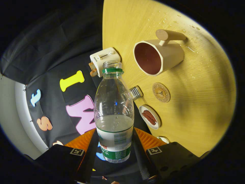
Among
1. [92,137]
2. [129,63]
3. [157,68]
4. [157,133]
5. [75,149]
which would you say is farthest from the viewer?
[157,133]

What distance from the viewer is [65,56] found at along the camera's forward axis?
72.5 centimetres

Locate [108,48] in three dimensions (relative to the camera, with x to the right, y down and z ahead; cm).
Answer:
(-7.9, -31.4, 45.0)

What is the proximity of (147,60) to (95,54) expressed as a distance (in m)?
0.347

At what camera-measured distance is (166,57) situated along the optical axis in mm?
121

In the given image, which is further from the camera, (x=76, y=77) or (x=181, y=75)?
(x=76, y=77)

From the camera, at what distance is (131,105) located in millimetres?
114

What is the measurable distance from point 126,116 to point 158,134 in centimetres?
53.6

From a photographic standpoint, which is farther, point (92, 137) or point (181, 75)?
point (181, 75)

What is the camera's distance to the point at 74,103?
0.660 metres

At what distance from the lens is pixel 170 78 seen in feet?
0.786

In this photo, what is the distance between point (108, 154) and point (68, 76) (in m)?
0.889

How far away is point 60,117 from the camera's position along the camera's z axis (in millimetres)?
616

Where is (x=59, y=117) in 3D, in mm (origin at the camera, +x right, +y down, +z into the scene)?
(-617, 276, 614)

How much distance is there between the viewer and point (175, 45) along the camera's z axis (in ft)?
0.417

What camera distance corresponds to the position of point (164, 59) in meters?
0.120

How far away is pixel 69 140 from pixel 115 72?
34.56 inches

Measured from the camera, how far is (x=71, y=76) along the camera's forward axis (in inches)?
28.99

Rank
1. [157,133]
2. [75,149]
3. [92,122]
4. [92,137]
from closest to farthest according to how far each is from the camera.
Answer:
[75,149] → [92,137] → [157,133] → [92,122]

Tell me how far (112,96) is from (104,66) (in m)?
0.049

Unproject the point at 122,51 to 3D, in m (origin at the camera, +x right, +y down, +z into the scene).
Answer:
(0.002, -0.258, 0.412)

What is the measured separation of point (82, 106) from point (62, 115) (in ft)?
0.831

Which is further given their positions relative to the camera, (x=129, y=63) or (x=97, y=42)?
(x=97, y=42)
